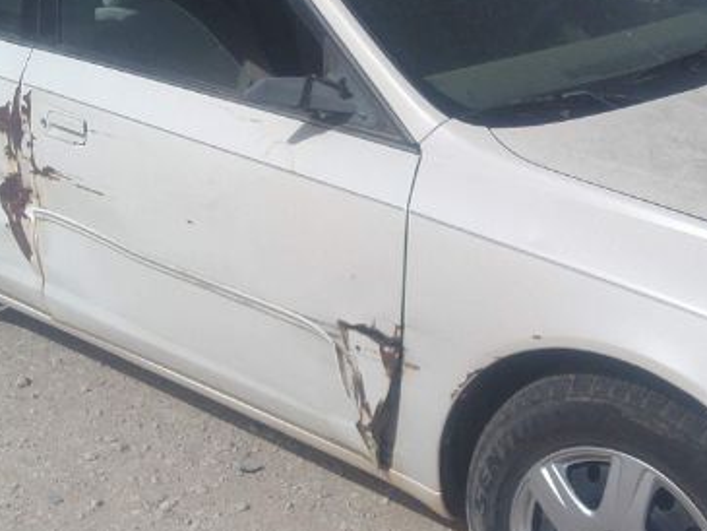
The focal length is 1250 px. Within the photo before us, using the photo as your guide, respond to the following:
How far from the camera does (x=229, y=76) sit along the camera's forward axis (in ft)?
9.90

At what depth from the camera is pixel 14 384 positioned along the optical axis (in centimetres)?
398

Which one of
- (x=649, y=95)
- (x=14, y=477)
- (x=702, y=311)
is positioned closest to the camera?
(x=702, y=311)

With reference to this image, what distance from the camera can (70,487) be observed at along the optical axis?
3410 mm

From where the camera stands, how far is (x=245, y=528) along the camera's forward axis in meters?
3.19

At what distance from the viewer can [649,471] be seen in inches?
90.0

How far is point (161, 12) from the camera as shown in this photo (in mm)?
3235

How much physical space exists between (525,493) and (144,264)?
1199mm

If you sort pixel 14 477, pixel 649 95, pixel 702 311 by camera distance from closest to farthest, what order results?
pixel 702 311 → pixel 649 95 → pixel 14 477

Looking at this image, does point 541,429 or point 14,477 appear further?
point 14,477

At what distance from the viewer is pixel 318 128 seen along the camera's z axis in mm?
2768

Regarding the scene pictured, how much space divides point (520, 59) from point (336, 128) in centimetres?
51

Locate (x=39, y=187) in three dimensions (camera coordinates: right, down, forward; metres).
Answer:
(-0.84, -0.21, 3.42)

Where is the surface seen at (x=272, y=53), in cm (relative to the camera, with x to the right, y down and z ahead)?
(-19, -51, 300)

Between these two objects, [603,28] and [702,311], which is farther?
[603,28]

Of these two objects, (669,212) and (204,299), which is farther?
(204,299)

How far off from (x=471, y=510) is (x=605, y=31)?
1.28 meters

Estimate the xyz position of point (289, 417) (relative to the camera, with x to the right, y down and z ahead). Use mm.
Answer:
(-151, 362, 3016)

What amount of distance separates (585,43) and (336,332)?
0.98 metres

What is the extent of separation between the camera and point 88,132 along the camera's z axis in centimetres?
322

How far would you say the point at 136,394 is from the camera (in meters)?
3.87

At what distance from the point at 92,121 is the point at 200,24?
1.21ft

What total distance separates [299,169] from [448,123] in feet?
1.18
